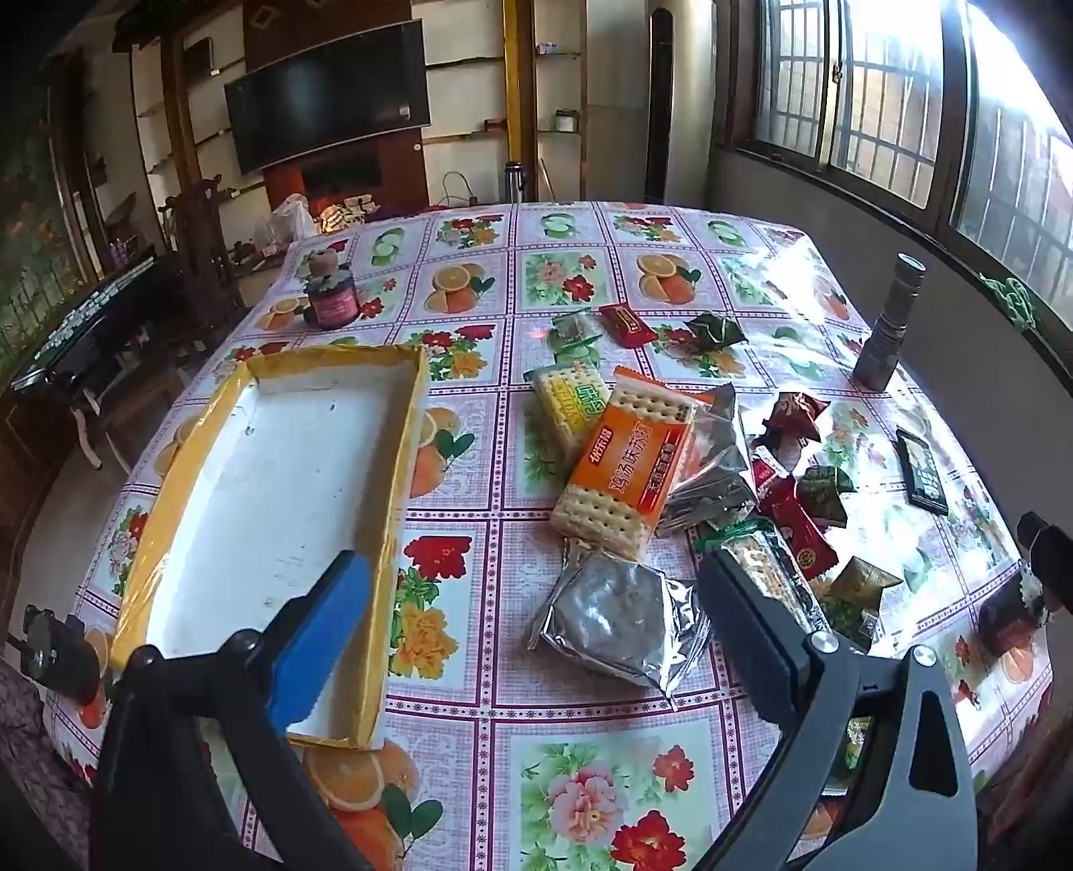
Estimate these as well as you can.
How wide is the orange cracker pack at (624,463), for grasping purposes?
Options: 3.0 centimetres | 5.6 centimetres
5.6 centimetres
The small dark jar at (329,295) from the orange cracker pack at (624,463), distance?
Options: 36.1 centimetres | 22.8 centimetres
36.1 centimetres
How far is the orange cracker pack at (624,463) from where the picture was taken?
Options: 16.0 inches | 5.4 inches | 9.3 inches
9.3 inches
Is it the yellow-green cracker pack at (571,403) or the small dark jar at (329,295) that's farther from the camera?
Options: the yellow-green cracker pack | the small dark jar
the small dark jar
